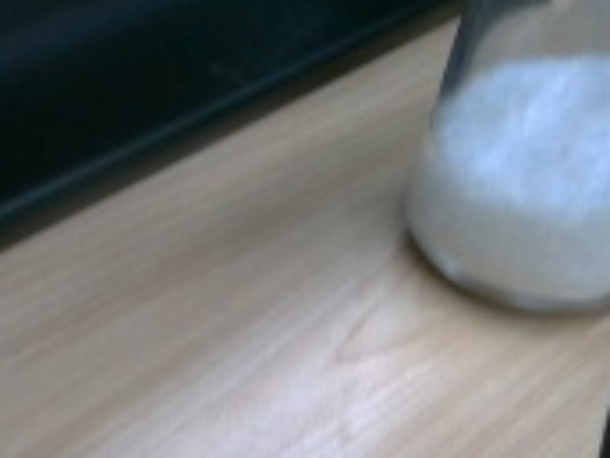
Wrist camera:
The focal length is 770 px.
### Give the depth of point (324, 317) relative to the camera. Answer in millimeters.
284

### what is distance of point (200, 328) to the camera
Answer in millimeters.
271

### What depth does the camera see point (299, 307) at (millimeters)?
285

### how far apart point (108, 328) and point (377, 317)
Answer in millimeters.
97

